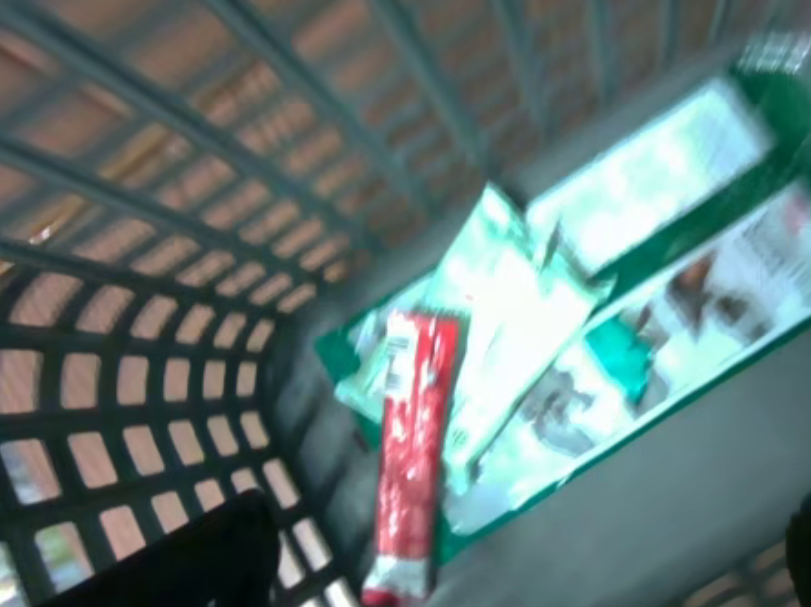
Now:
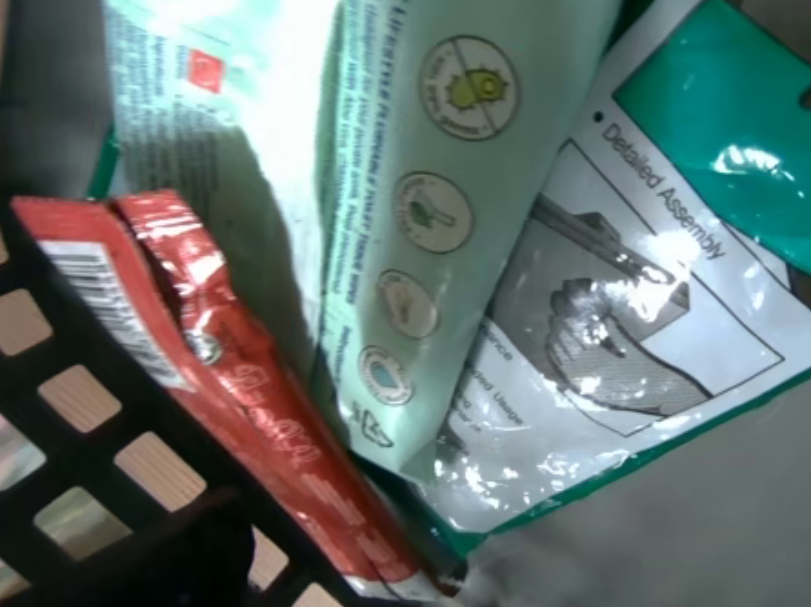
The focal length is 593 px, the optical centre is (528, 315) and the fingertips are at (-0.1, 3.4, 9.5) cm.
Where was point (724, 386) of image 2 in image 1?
[598, 440]
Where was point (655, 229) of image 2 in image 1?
[586, 380]
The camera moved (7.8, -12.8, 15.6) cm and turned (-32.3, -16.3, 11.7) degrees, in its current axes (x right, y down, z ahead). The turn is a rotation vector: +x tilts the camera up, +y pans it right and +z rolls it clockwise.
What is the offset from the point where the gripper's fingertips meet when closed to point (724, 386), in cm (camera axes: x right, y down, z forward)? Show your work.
In image 1: (598, 440)
Lens distortion: small
Corrected for the turn = (598, 440) rotated by (32.3, 16.3, -11.7) degrees = (783, 50)
Disparity in y = 50 − 386 = -336 px
Pixels from centre = 50 − 315 = -265 px
Depth = (focal length × move down − pixels from centre × move ahead) / disparity = (593 × (-12.8) − (-265) × 15.6) / (-336) = (-7590.4 − (-4134)) / (-336) = -3456.4 / (-336) = 10.3 cm
Right of the camera = (x − centre x) × depth / focal length = (724 − 528) × 10.3 / 593 = 3.4 cm
Down from the camera = (y − centre y) × depth / focal length = (386 − 315) × 10.3 / 593 = 1.2 cm
Offset = (right, down, depth) − fingertips = (3.4, 1.2, 10.3) − (-0.1, 3.4, 9.5) = (3.5, -2.2, 0.8) cm
Would closing now pinch that exact spot? no
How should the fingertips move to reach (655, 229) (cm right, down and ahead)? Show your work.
In image 1: (586, 380)
Lens distortion: small
Corrected for the turn = (586, 380) rotated by (32.3, 16.3, -11.7) degrees = (763, -22)
Disparity in y = -22 − 229 = -251 px
Pixels from centre = -22 − 315 = -337 px
Depth = (focal length × move down − pixels from centre × move ahead) / disparity = (593 × (-12.8) − (-337) × 15.6) / (-251) = (-7590.4 − (-5257.2)) / (-251) = -2333.2 / (-251) = 9.3 cm
Right of the camera = (x − centre x) × depth / focal length = (655 − 528) × 9.3 / 593 = 2.0 cm
Down from the camera = (y − centre y) × depth / focal length = (229 − 315) × 9.3 / 593 = -1.3 cm
Offset = (right, down, depth) − fingertips = (2.0, -1.3, 9.3) − (-0.1, 3.4, 9.5) = (2.1, -4.7, -0.2) cm
Would closing now pinch that exact spot? no
